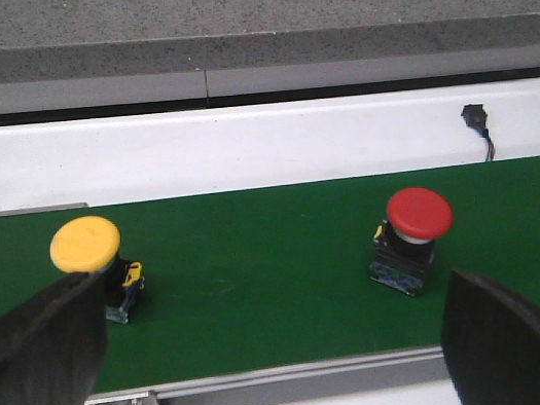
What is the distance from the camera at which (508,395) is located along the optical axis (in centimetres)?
8.1

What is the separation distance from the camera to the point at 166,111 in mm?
567

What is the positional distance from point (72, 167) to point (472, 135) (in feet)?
1.368

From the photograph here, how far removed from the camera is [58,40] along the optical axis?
0.484 meters

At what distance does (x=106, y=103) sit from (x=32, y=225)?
21.3 centimetres

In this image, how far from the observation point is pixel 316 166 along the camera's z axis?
511 mm

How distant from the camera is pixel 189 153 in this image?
523 millimetres

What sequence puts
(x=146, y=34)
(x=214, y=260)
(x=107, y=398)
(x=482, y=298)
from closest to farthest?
(x=482, y=298) < (x=107, y=398) < (x=214, y=260) < (x=146, y=34)

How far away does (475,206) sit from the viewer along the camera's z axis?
394 mm

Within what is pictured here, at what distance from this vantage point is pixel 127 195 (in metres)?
0.489

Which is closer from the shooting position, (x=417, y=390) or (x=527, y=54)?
(x=417, y=390)

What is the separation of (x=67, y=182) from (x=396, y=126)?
34.5cm

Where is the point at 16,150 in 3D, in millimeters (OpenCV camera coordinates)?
(-260, -54, 526)

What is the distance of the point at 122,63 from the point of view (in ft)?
1.651

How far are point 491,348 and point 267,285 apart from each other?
272mm

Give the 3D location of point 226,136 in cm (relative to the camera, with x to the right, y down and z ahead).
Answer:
(-4.6, -7.1, 53.9)

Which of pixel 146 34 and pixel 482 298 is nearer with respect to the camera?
pixel 482 298

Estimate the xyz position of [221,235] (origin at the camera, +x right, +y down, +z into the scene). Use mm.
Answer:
(-36, 25, 379)

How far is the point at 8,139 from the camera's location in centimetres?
53.6

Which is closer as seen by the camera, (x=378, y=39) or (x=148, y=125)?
(x=378, y=39)

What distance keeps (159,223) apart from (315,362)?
0.154m

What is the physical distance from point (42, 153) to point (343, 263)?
0.341m

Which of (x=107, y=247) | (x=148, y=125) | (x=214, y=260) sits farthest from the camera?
(x=148, y=125)
